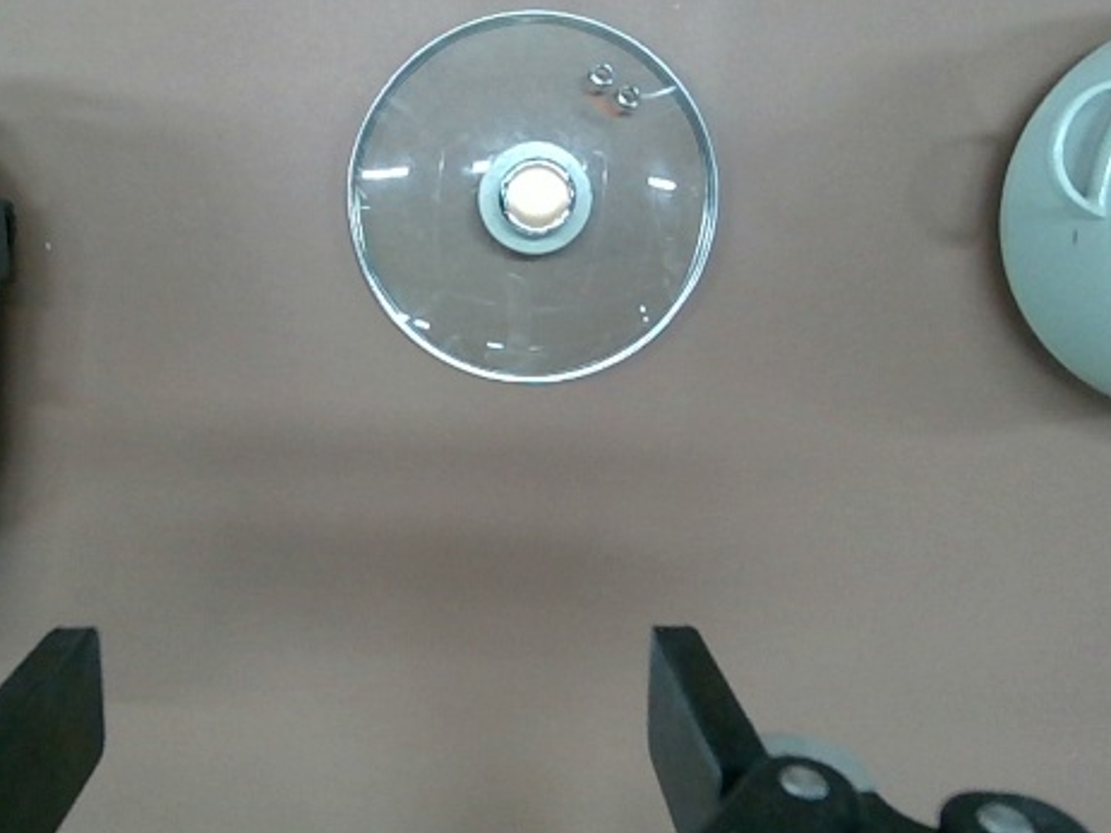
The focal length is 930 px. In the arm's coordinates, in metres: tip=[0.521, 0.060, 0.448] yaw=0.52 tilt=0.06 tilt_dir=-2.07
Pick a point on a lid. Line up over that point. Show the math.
Lid: at (533, 166)
Where the gripper would land: (454, 309)
Offset right in the picture ≈ 0.051 m
Offset up in the picture ≈ 0.093 m
Picture right, in the arm's axes = (cos(yaw), sin(yaw)) = (cos(0.52), sin(0.52)) = (0.868, 0.497)
Picture up, in the arm's axes = (-sin(yaw), cos(yaw)) = (-0.497, 0.868)
Move = offset right * picture right + offset up * picture up = 0.051 * (0.868, 0.497) + 0.093 * (-0.497, 0.868) = (-0.002, 0.106) m
New position = tip + move = (0.521, 0.060) + (-0.002, 0.106) = (0.519, 0.166) m
Distance to move = sqrt((-0.002)^2 + 0.106^2) = 0.106 m
Lined up to begin with (within 0.02 m)? 0.106 >= 0.02, so no
